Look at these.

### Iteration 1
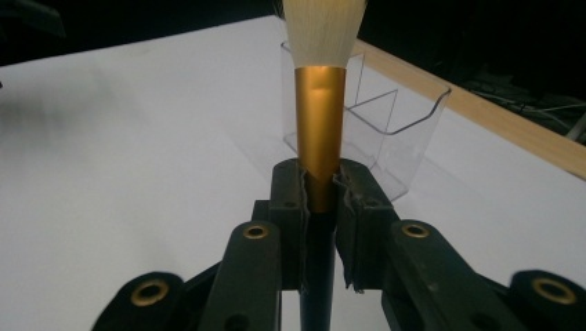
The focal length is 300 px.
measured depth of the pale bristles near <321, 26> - 3.0 inches
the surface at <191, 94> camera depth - 15.2 inches
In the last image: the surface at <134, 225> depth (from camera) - 9.5 inches

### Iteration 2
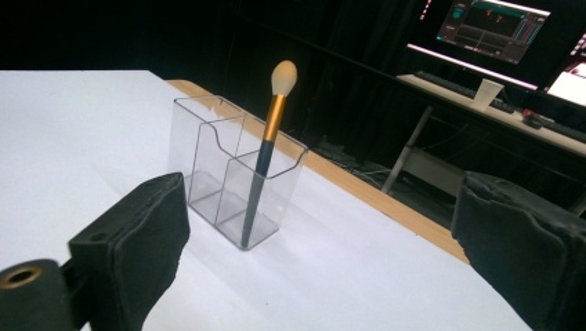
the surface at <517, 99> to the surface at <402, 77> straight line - 25.3 inches
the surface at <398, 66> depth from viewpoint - 77.2 inches
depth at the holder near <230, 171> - 10.5 inches
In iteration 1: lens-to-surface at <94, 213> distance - 9.9 inches
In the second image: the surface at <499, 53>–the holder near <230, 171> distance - 60.9 inches
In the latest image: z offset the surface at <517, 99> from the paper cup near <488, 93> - 12.1 inches
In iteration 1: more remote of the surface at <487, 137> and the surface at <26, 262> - the surface at <487, 137>
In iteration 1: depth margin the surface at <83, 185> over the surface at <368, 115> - 1.6 inches
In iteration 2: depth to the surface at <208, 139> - 10.7 inches
